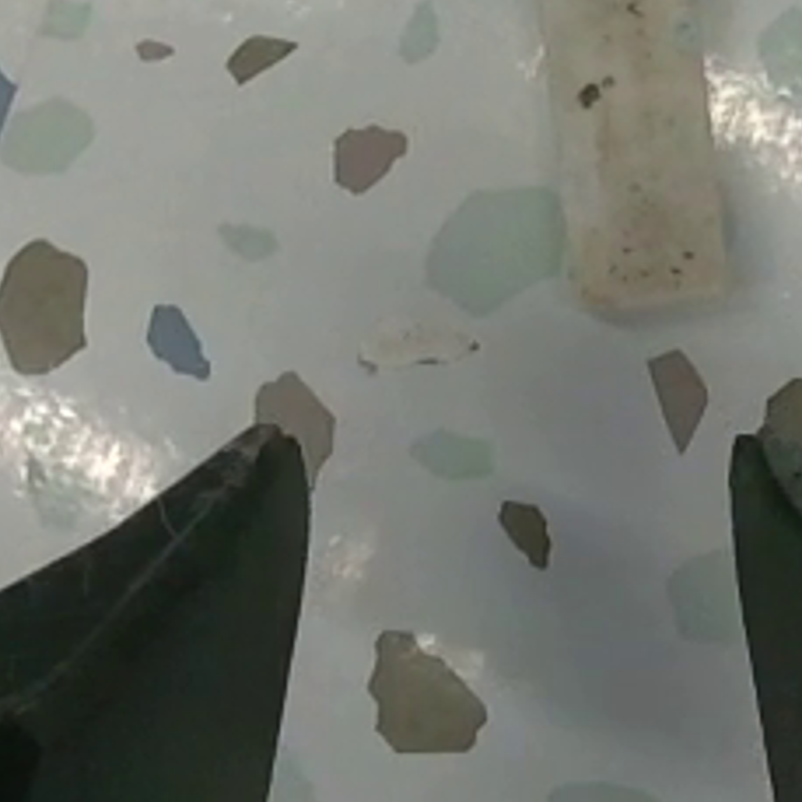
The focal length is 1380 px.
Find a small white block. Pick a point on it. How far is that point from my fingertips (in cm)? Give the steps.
Where the fingertips would meet: at (512, 464), depth ≈ 14.9 cm
Small white block: at (642, 197), depth ≈ 17.7 cm
Forward = object depth - fingertip depth = 17.7 - 14.9 = 2.8 cm
Right of the fingertips ≈ 1.6 cm
Down from the fingertips ≈ -3.1 cm
Straight-line distance = √(forward² + right² + down²) = √(2.8² + 1.6² + (-3.1)²) = 4.5 cm
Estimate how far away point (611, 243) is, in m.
0.178
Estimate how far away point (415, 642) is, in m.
0.195
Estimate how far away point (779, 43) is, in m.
0.186
